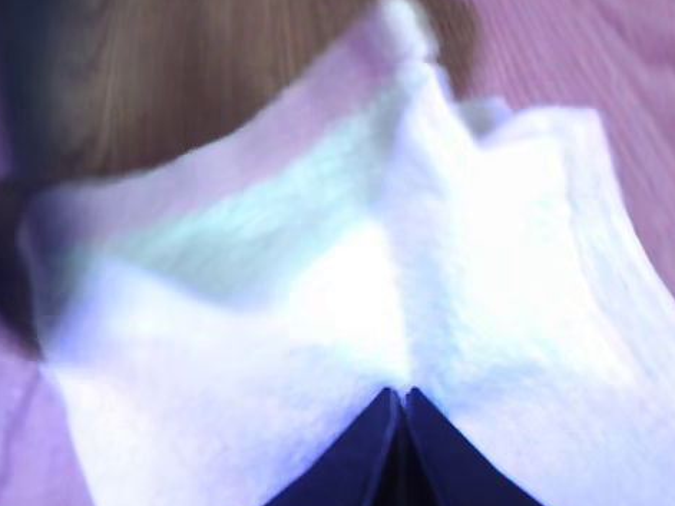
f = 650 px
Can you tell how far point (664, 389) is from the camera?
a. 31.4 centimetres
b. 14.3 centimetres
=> b
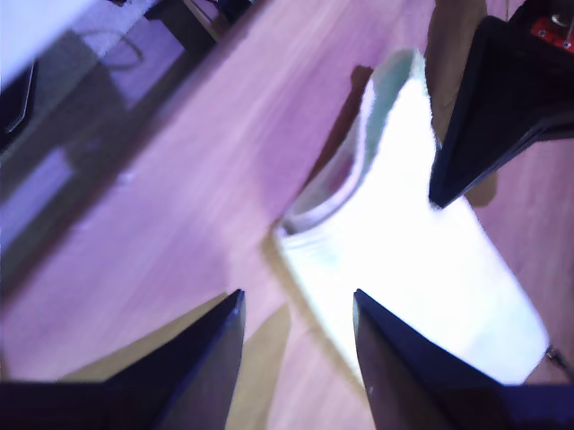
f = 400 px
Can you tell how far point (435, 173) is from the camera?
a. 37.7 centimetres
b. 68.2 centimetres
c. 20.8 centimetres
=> c
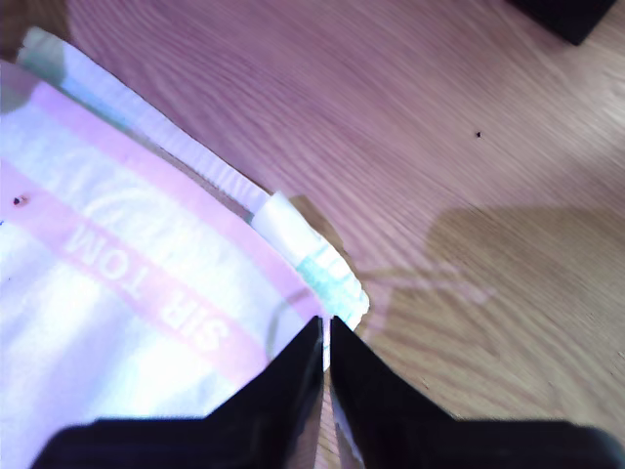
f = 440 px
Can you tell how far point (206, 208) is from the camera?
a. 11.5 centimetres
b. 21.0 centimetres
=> b
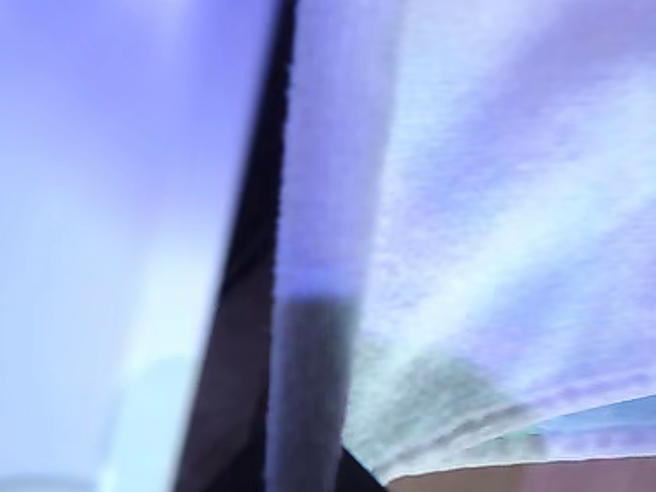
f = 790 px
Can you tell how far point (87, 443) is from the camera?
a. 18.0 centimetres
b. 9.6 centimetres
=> a
